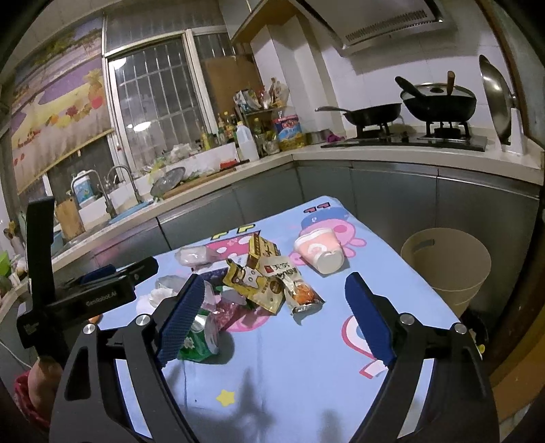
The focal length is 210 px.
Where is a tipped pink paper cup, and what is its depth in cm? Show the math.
Location: (320, 250)
Edges: (305, 260), (339, 243)
Apparent size = sqrt((339 - 305)^2 + (260 - 243)^2) = 38 px
Physical size ≈ 6.8 cm
Distance from the camera = focal length * physical size / apparent size = 210 * 6.8 / 38 = 37.6 cm
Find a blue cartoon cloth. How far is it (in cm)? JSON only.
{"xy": [306, 368], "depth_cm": 21.9}
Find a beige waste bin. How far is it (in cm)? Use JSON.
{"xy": [446, 265], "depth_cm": 37.8}
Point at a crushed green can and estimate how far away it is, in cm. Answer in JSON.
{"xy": [199, 342], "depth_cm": 24.6}
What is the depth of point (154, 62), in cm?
117.5
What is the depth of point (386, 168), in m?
0.644
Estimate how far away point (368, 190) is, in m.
0.759
